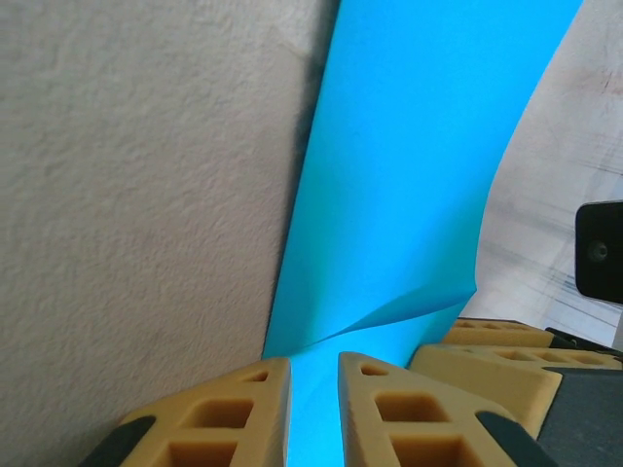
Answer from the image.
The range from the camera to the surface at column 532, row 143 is 0.168 meters.
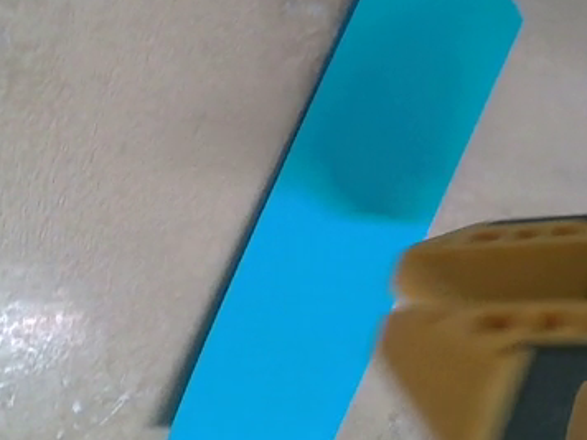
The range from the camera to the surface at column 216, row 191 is 0.184 meters.
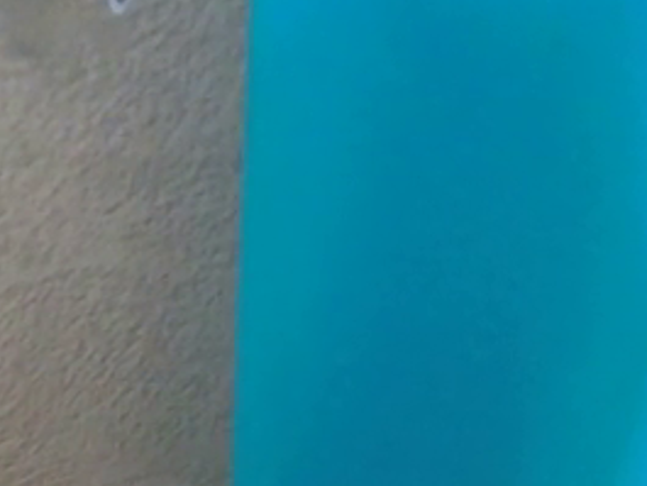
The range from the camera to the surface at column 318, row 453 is 0.078 meters.
